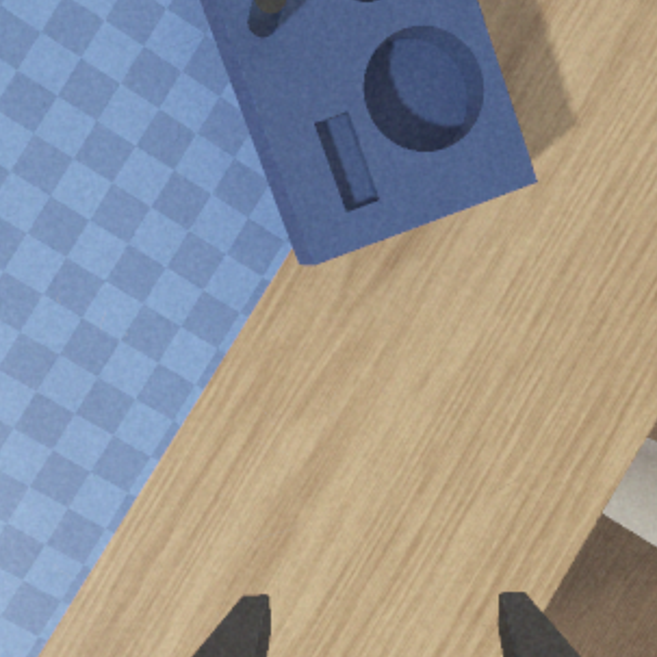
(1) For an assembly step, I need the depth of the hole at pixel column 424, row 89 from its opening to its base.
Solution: approximately 30 millimeters
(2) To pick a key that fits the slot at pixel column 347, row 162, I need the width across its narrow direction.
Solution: approximately 16 millimeters
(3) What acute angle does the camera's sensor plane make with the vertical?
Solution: approximately 82°
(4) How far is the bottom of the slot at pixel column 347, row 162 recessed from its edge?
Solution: approximately 10 millimeters
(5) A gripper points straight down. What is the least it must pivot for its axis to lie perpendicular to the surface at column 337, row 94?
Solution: approximately 0°
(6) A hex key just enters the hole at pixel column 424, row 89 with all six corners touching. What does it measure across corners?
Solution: approximately 53 millimeters
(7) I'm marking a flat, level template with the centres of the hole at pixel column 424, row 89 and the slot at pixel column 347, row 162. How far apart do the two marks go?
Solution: approximately 46 millimeters
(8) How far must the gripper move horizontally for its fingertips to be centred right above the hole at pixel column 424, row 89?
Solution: approximately 149 millimeters
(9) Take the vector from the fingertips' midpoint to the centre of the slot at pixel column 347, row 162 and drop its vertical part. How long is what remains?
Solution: approximately 106 millimeters
